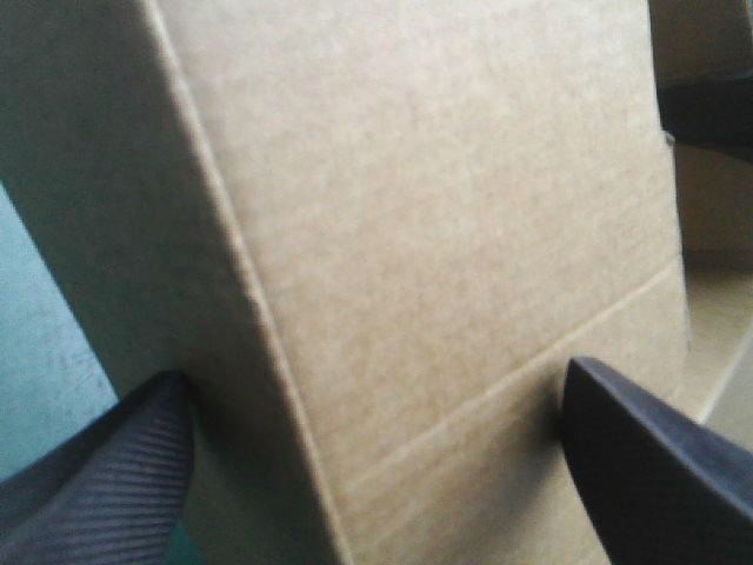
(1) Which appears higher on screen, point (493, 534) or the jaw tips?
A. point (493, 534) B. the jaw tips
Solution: B. the jaw tips
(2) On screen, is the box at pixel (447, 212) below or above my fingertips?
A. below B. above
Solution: B. above
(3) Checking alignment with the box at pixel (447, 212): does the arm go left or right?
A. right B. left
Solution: A. right
